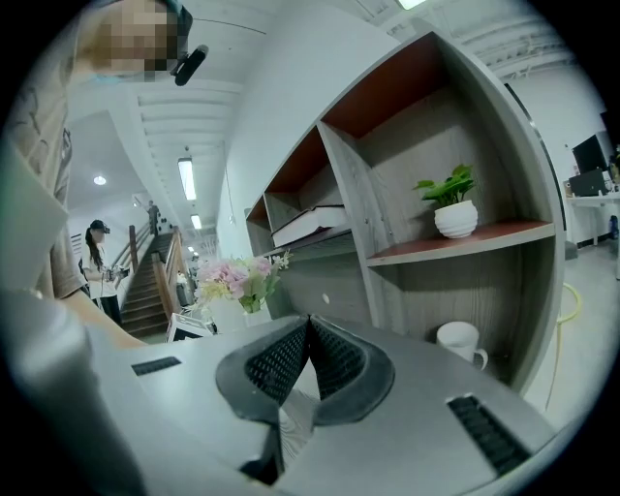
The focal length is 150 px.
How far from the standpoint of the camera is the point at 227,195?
69.22 inches

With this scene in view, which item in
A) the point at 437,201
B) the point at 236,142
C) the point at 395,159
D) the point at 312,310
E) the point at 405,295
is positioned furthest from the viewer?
the point at 236,142

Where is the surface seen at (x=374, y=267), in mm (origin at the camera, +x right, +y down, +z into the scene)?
(106, 36, 230)

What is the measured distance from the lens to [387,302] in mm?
245

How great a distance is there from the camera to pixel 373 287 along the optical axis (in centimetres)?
22.2

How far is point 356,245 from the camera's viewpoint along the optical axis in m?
0.225

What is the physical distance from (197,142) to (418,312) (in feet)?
8.705

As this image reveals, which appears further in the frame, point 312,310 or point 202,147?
point 202,147

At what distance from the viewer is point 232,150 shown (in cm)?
131.4

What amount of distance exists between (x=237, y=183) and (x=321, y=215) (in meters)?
1.343

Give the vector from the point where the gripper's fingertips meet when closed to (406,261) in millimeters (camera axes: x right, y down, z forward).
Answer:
(129, -34, 59)

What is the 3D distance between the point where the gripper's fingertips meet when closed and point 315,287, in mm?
476

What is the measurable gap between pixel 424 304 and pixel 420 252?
0.670 feet

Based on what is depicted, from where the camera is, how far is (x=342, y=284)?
0.455 meters

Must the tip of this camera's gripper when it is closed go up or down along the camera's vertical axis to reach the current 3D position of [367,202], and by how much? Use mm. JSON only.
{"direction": "up", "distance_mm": 133}

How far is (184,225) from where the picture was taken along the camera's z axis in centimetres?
273.1

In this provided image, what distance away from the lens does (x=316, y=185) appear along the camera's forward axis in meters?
0.453

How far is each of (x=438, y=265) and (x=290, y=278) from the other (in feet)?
1.973

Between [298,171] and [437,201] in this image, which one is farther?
[298,171]

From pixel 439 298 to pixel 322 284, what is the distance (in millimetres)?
373

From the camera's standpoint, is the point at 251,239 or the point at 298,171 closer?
the point at 298,171

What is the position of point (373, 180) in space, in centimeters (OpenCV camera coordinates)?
(13.8, -14.3, 28.9)

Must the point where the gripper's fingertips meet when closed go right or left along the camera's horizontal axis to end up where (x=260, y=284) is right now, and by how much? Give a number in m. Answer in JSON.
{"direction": "left", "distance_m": 0.081}

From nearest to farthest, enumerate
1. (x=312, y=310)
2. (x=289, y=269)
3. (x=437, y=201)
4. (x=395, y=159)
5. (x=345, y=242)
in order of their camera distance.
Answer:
(x=437, y=201) < (x=395, y=159) < (x=345, y=242) < (x=312, y=310) < (x=289, y=269)

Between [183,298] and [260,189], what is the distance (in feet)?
10.318

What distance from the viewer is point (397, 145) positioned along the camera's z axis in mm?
242

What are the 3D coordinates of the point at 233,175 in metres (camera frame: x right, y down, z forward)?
(-0.800, -0.740, 1.348)
